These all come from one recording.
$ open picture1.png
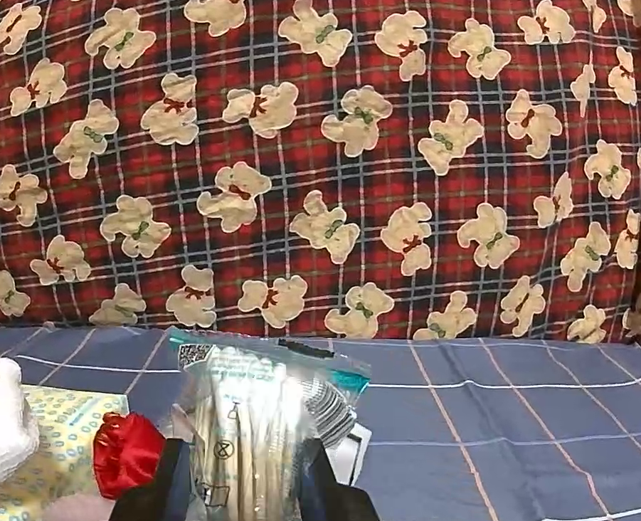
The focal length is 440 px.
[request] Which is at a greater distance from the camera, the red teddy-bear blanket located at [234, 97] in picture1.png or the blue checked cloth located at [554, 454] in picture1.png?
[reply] the red teddy-bear blanket
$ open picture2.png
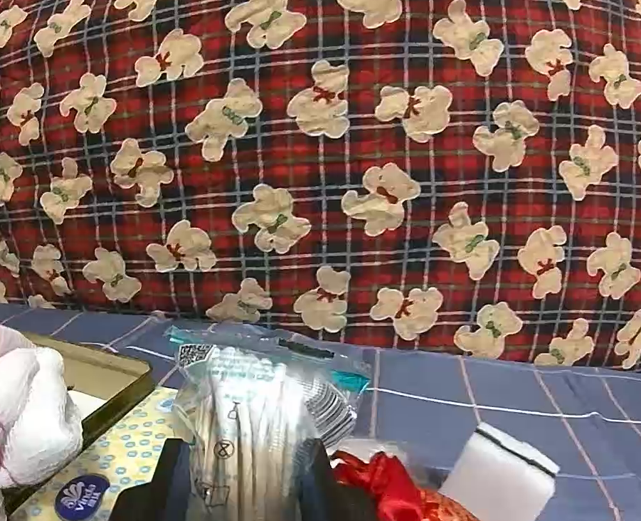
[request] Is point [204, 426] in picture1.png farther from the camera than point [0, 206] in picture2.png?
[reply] no
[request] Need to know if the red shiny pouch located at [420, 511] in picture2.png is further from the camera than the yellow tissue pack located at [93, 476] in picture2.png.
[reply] no
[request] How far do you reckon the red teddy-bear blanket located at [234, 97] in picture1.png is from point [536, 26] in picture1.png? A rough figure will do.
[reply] 36cm
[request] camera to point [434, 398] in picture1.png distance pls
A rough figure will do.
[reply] 35cm
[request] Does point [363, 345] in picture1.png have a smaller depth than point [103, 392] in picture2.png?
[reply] no
